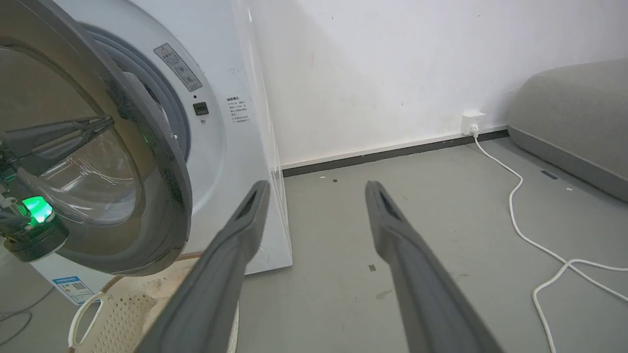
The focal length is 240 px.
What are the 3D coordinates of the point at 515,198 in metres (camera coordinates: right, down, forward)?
(0.721, 0.081, 0.830)

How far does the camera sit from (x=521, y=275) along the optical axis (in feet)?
1.96

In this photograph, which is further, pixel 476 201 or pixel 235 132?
pixel 476 201

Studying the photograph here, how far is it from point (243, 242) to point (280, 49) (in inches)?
36.68

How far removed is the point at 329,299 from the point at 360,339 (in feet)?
0.39

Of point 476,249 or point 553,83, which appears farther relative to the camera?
point 553,83

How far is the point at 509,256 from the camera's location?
25.51 inches

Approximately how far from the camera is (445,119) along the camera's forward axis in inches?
44.20

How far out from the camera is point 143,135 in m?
0.27

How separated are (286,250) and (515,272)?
1.981 feet

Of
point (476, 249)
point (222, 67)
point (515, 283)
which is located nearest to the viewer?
point (222, 67)

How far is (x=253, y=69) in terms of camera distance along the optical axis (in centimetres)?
47.8

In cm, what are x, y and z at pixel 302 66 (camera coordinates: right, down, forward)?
(-4.0, -41.5, 91.0)

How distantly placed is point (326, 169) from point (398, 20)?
0.67 m

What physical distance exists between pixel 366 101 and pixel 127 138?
0.90m

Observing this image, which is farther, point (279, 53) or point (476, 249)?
point (279, 53)

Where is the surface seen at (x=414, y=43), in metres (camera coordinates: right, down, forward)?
(0.401, -0.518, 0.930)

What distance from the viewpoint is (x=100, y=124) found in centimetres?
25.3

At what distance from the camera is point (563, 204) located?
0.78 m

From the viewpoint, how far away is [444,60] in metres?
0.98

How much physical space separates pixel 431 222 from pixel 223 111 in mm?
714

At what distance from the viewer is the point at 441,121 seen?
44.28 inches

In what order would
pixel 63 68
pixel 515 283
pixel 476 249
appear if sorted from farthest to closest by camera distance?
pixel 476 249, pixel 515 283, pixel 63 68
